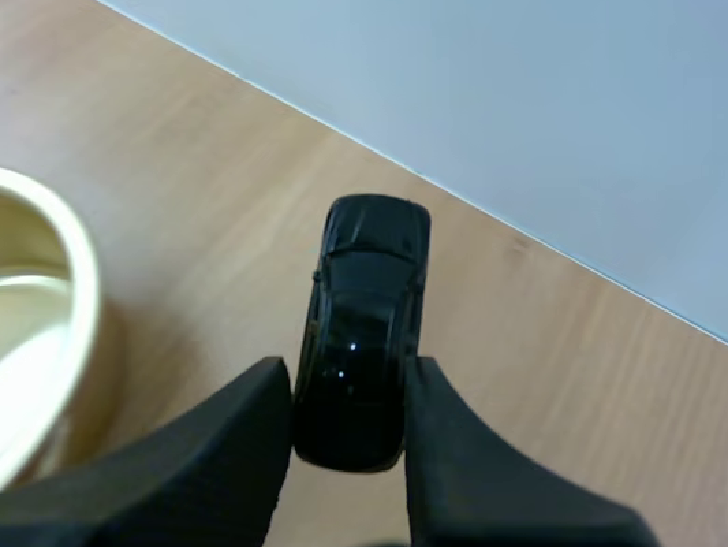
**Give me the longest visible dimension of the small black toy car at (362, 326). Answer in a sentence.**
Physically, the small black toy car at (362, 326) is about 6.6 centimeters in length.

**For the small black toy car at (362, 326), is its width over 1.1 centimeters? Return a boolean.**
True

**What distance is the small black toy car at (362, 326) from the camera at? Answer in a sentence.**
The picture puts the small black toy car at (362, 326) at a depth of 11.8 centimeters.

